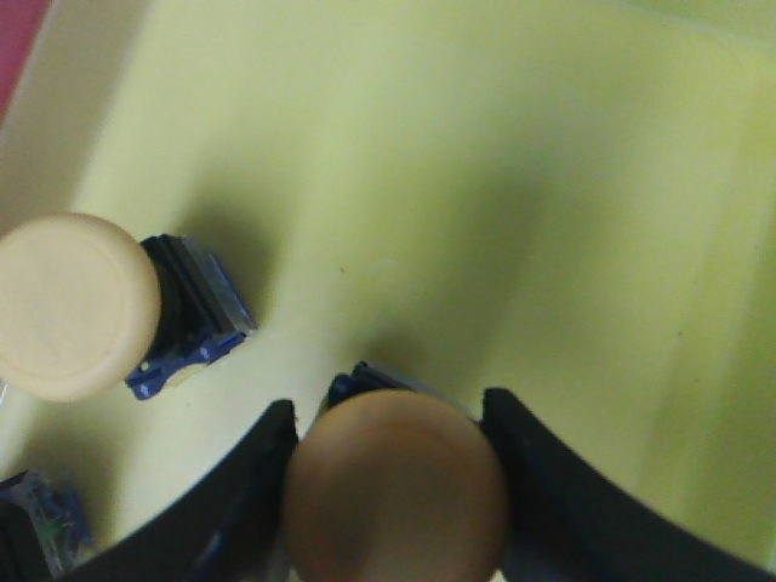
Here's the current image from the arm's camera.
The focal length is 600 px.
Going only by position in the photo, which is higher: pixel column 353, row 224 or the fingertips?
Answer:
pixel column 353, row 224
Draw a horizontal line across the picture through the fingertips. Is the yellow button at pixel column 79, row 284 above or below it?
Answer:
above
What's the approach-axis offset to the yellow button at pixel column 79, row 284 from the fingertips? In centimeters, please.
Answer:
1.9
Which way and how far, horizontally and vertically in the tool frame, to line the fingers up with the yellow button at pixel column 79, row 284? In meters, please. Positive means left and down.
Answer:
(0.067, -0.025)
